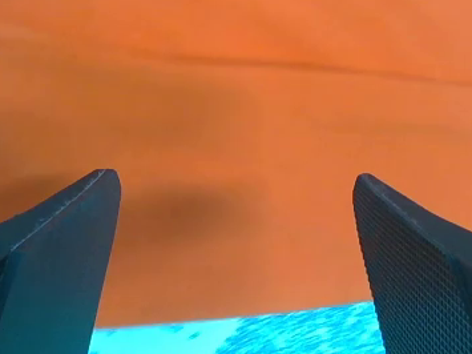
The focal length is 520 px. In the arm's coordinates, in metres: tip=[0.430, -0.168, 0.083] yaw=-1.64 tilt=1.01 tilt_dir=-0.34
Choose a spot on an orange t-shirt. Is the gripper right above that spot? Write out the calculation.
Orange t-shirt: at (242, 3)
Where the gripper would land: (172, 177)
Offset right in the image ≈ 0.029 m
Offset up in the image ≈ 0.073 m
Image right, in the arm's axes = (cos(yaw), sin(yaw)) = (cos(-1.64), sin(-1.64)) = (-0.069, -0.998)
Image up, in the arm's axes = (-sin(yaw), cos(yaw)) = (0.998, -0.069)
Move = offset right * image right + offset up * image up = 0.029 * (-0.069, -0.998) + 0.073 * (0.998, -0.069) = (0.071, -0.034) m
Target = tip + move = (0.430, -0.168) + (0.071, -0.034) = (0.501, -0.202) m
Distance to move = sqrt(0.071^2 + (-0.034)^2) = 0.079 m
Lined up (within 0.02 m)? 0.079 >= 0.02, so no
